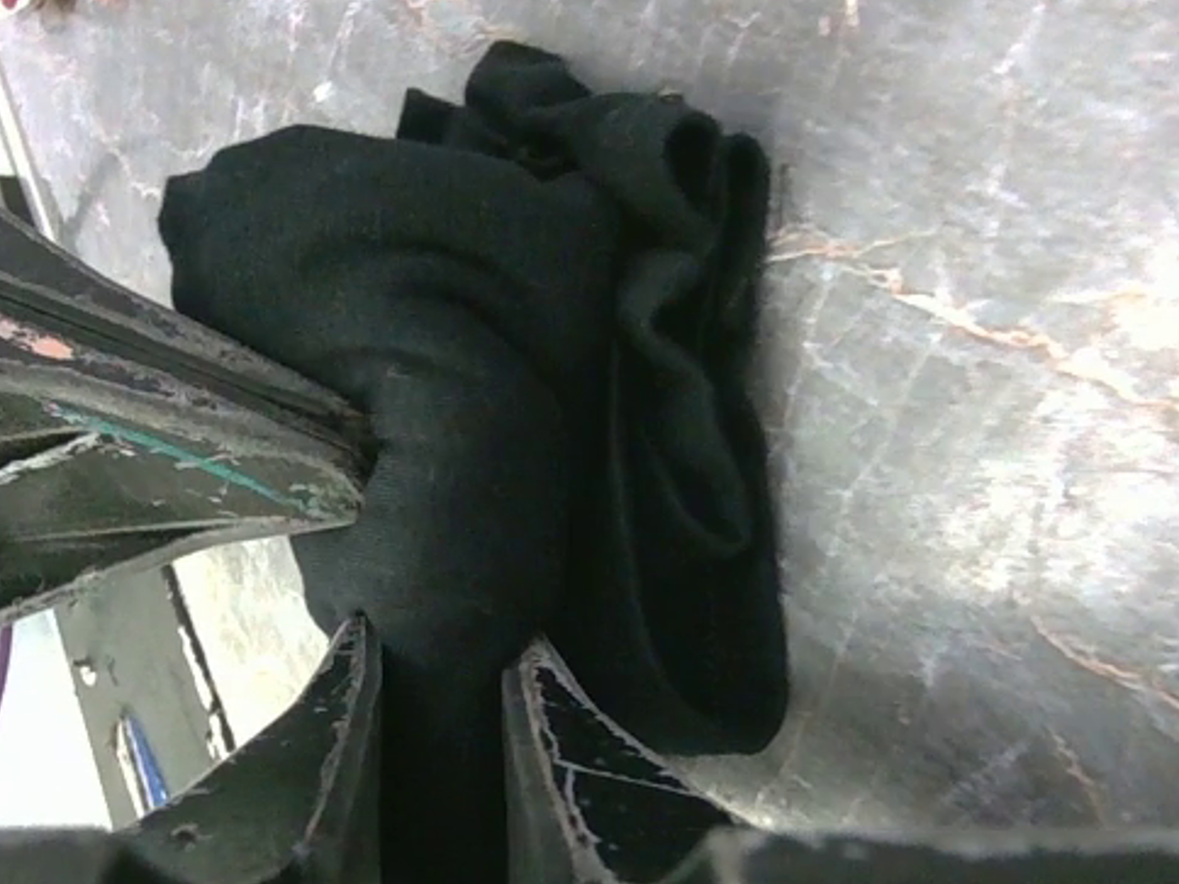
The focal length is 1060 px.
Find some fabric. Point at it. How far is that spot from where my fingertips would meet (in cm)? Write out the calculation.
Where the fingertips would meet: at (448, 641), depth ≈ 15.0 cm
Fabric: at (490, 269), depth ≈ 13.2 cm
Ahead = object depth − fingertip depth = 13.2 − 15.0 = -1.8 cm
Right of the fingertips ≈ 0.5 cm
Down from the fingertips ≈ -4.9 cm
Total distance = √(ahead² + right² + down²) = √((-1.8)² + 0.5² + (-4.9)²) = 5.2 cm
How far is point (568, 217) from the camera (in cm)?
13.4
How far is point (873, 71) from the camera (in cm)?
12.0
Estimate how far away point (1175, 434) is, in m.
0.097
